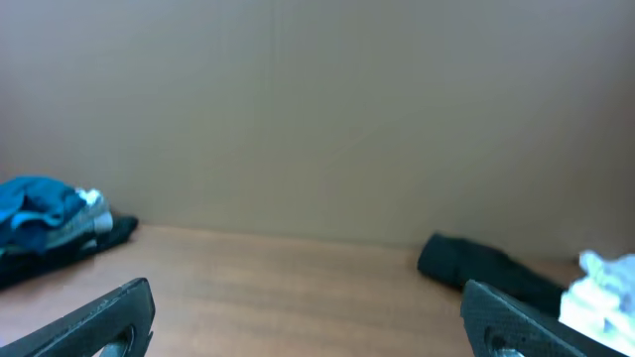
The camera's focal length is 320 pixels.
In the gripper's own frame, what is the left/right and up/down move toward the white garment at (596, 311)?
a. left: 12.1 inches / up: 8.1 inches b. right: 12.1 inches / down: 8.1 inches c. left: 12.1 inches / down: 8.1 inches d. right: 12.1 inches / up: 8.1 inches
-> b.
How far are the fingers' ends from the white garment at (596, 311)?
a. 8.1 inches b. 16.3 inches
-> b.
